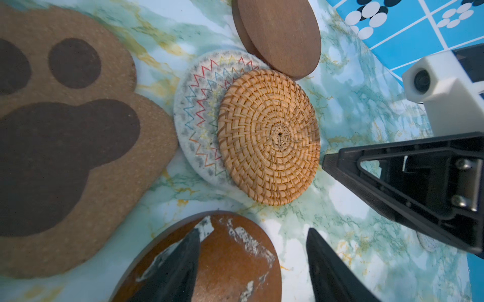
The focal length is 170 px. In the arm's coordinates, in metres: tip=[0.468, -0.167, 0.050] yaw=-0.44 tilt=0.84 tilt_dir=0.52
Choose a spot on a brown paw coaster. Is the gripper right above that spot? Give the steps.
Brown paw coaster: at (88, 139)
Spot straight below the gripper: (231, 227)
Gap right in the image ≈ -0.078 m
Gap up in the image ≈ 0.049 m
Image right, in the arm's axes = (cos(yaw), sin(yaw)) = (cos(-0.44), sin(-0.44)) = (0.905, -0.426)
Image up, in the arm's axes = (-sin(yaw), cos(yaw)) = (0.426, 0.905)
Move = gap right × image right + gap up × image up = -0.078 × (0.905, -0.426) + 0.049 × (0.426, 0.905) = (-0.050, 0.078) m
New position = tip + move = (0.468, -0.167) + (-0.050, 0.078) = (0.418, -0.089) m
Distance to move = √((-0.050)² + 0.078²) = 0.093 m
Lined up (within 0.02 m)? 0.093 ≥ 0.02, so no
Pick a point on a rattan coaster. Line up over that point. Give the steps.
Rattan coaster: at (268, 122)
Spot straight below the gripper: (231, 227)
Gap right in the image ≈ 0.031 m
Gap up in the image ≈ 0.073 m
Image right, in the arm's axes = (cos(yaw), sin(yaw)) = (cos(-0.44), sin(-0.44)) = (0.905, -0.426)
Image up, in the arm's axes = (-sin(yaw), cos(yaw)) = (0.426, 0.905)
Move = gap right × image right + gap up × image up = 0.031 × (0.905, -0.426) + 0.073 × (0.426, 0.905) = (0.059, 0.053) m
New position = tip + move = (0.468, -0.167) + (0.059, 0.053) = (0.527, -0.114) m
Distance to move = √(0.059² + 0.053²) = 0.079 m
Lined up before moving (within 0.02 m)? 0.079 ≥ 0.02, so no
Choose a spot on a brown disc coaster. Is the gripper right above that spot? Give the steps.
Brown disc coaster: at (276, 25)
Spot straight below the gripper: (231, 227)
Gap right in the image ≈ 0.041 m
Gap up in the image ≈ 0.163 m
Image right, in the arm's axes = (cos(yaw), sin(yaw)) = (cos(-0.44), sin(-0.44)) = (0.905, -0.426)
Image up, in the arm's axes = (-sin(yaw), cos(yaw)) = (0.426, 0.905)
Move = gap right × image right + gap up × image up = 0.041 × (0.905, -0.426) + 0.163 × (0.426, 0.905) = (0.107, 0.130) m
New position = tip + move = (0.468, -0.167) + (0.107, 0.130) = (0.575, -0.037) m
Distance to move = √(0.107² + 0.130²) = 0.168 m
Lined up (within 0.02 m)? 0.168 ≥ 0.02, so no
